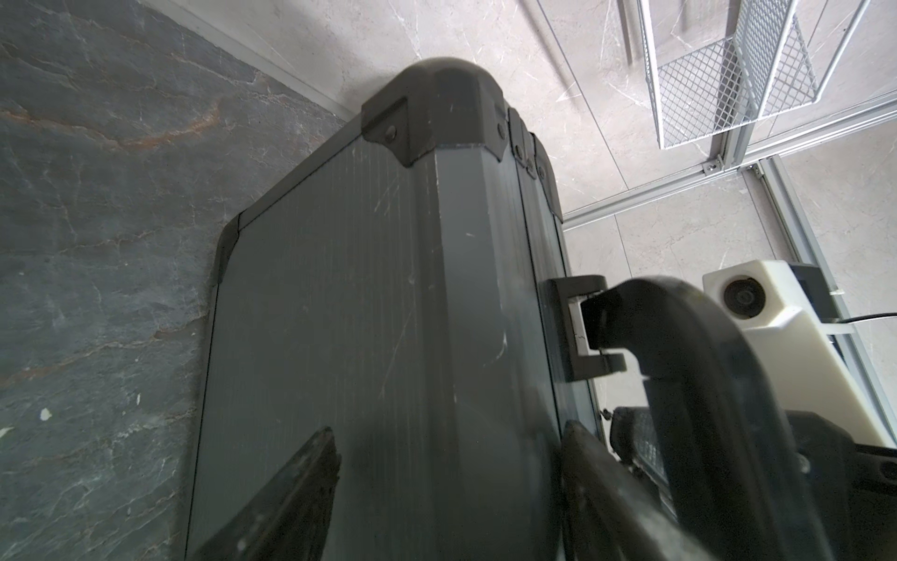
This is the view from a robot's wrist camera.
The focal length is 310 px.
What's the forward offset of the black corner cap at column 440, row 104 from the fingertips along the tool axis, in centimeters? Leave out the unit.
6.0
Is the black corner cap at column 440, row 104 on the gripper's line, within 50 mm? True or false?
false
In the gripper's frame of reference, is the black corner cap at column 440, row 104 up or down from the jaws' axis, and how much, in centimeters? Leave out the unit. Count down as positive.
-8.7
